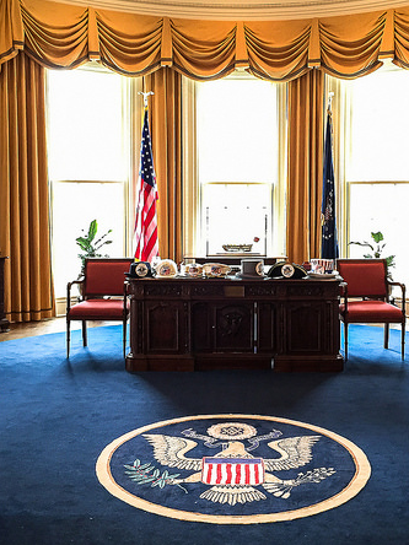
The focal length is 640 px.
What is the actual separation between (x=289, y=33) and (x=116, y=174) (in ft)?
9.35

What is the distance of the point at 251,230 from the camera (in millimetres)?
8549

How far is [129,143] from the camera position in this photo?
8.27 meters

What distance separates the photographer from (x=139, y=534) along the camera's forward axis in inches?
113

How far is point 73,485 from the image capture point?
338 centimetres

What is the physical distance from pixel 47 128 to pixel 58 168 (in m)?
0.56

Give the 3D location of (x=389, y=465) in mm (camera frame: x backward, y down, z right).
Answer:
(-3561, 1058, 1018)

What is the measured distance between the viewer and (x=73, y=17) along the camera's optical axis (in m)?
7.59

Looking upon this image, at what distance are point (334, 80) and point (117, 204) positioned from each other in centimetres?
324

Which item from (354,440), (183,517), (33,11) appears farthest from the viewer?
(33,11)

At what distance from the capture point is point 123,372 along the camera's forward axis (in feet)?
18.3

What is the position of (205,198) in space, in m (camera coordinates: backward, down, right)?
(-8.53, -0.99, 0.02)

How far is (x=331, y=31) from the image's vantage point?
7804 mm

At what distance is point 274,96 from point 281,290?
149 inches

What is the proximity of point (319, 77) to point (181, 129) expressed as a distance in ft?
6.19

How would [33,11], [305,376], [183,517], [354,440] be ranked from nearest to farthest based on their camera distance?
1. [183,517]
2. [354,440]
3. [305,376]
4. [33,11]

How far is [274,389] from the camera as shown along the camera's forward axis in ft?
16.4

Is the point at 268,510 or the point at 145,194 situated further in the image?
the point at 145,194

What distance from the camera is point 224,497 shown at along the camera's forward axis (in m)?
3.24

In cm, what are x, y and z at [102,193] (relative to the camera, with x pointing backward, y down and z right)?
(-836, -103, -132)

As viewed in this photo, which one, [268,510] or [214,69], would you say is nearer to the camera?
[268,510]

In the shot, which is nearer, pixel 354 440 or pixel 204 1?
pixel 354 440

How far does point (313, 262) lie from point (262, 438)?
2176 mm
